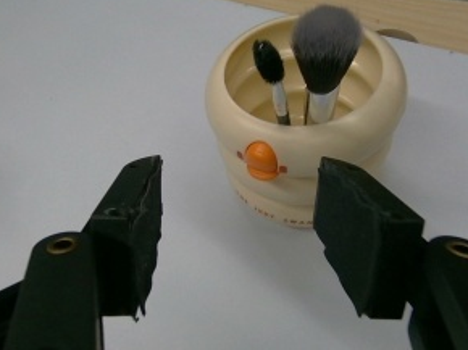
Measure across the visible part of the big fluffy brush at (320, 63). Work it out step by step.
Physical size: about 1.9 cm
Opposite edges: (294, 52), (344, 73)
Size in the image = sqrt((344 - 294)^2 + (73 - 52)^2) = 54 px
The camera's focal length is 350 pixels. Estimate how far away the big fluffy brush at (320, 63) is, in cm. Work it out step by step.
Depth = focal length * physical size / size in the image = 350 * 1.9 / 54 = 12.3 cm
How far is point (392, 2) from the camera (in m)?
0.359
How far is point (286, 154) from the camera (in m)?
0.161
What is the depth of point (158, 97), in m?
0.326
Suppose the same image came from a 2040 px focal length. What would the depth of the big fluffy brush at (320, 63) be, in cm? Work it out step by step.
Depth = focal length * physical size / size in the image = 2040 * 1.9 / 54 = 71.8 cm
